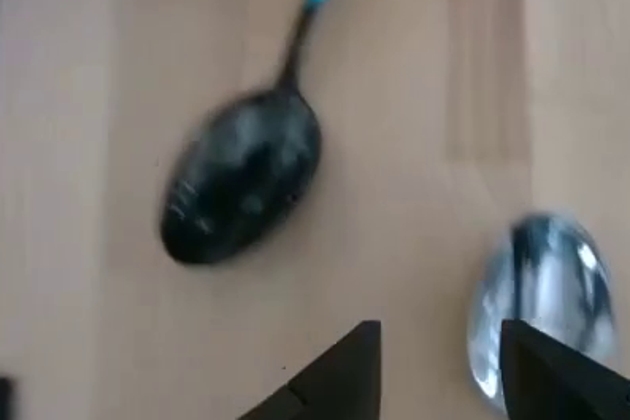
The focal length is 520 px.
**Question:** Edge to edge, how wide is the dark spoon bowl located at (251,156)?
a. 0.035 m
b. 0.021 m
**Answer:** a. 0.035 m

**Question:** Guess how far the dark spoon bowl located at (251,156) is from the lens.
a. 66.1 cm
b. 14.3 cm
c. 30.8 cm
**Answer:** b. 14.3 cm

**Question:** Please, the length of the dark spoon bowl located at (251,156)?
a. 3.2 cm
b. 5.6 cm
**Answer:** b. 5.6 cm

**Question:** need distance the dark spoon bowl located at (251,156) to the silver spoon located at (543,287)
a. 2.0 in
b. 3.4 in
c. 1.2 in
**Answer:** b. 3.4 in

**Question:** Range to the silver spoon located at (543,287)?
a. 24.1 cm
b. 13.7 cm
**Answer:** b. 13.7 cm

